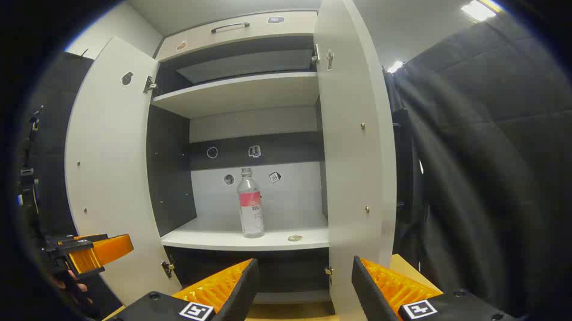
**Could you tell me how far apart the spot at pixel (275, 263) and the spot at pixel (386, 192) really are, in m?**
0.588 m

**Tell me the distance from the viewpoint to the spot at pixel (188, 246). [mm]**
392 mm

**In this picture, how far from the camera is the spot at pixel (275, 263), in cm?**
58.4 cm

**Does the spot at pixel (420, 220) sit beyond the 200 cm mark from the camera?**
no

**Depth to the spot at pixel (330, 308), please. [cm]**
43.4 cm

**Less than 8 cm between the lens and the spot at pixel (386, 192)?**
no

